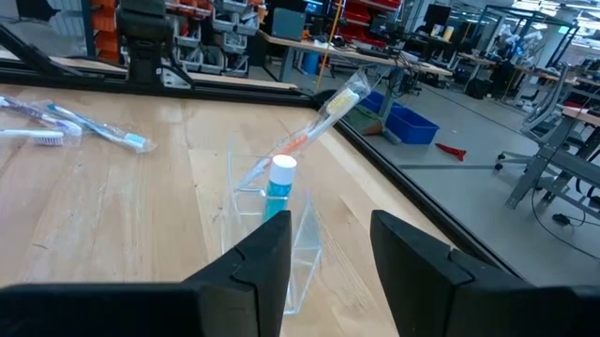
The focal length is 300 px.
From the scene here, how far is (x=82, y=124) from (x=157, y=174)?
0.16 metres

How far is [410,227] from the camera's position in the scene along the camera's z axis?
89mm

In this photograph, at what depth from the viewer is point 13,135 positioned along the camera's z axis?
370 mm

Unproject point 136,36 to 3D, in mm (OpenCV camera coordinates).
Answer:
(-285, -232, 519)

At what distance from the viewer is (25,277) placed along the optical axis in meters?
0.23

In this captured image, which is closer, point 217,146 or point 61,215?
point 61,215

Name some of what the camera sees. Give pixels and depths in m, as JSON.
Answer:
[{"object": "blue tube", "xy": [279, 187], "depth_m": 0.277}, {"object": "station", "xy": [306, 238], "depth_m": 0.337}, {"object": "wrapped brush", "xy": [322, 118], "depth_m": 0.302}]

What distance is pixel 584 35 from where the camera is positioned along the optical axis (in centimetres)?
448.4

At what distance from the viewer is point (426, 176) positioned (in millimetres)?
2512

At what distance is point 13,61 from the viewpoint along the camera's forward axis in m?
0.51

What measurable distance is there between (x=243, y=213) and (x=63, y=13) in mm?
2630

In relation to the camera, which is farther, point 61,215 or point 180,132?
point 180,132

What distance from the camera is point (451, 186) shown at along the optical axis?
96.94 inches

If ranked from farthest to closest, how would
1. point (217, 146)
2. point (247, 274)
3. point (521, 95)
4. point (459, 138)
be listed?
1. point (521, 95)
2. point (459, 138)
3. point (217, 146)
4. point (247, 274)

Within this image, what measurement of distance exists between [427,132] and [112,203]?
314.0 cm

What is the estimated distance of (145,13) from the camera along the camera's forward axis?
51.3 centimetres

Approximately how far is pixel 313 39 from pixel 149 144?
2.14 metres

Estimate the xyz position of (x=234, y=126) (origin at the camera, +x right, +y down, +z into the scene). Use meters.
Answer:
(-0.120, -0.078, 0.546)
